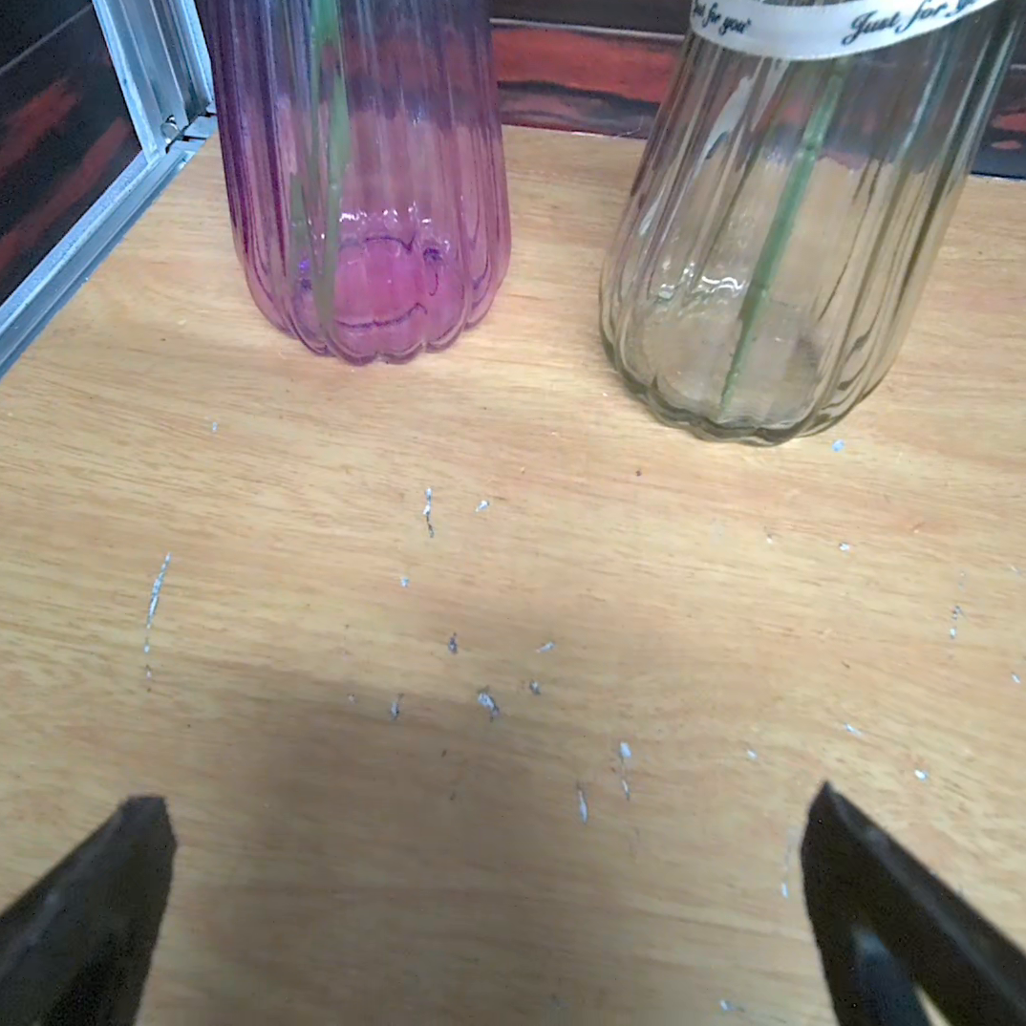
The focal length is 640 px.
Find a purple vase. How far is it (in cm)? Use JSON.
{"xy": [355, 179], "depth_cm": 20.7}
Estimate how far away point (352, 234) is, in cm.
21.6
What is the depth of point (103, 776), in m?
0.162
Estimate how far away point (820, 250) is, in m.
0.186
